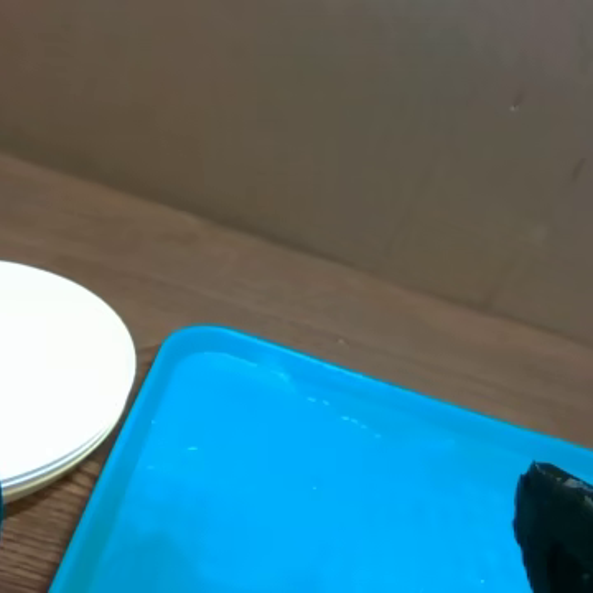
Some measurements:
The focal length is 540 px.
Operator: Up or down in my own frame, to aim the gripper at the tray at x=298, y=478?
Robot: down
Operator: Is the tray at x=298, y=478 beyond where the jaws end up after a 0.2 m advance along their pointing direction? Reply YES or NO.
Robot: NO
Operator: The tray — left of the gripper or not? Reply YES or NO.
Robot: NO
